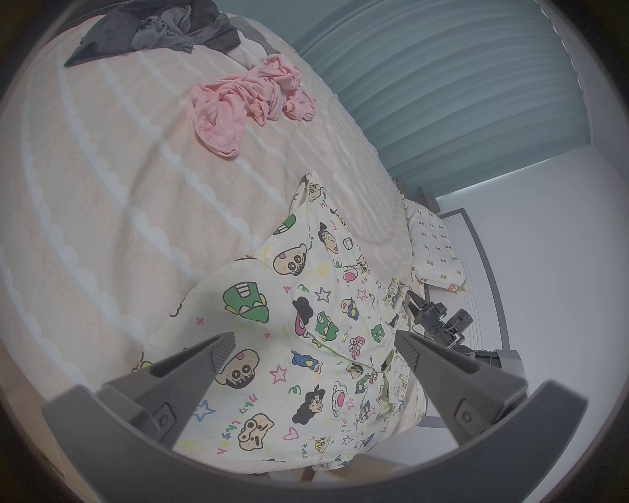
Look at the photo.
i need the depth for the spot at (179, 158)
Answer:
15.4 centimetres
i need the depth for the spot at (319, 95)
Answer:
57.0 centimetres
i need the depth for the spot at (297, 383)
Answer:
18.9 centimetres
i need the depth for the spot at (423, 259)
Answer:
81.4 centimetres
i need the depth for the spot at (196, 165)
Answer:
16.9 centimetres
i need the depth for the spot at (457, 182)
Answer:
123.8 centimetres
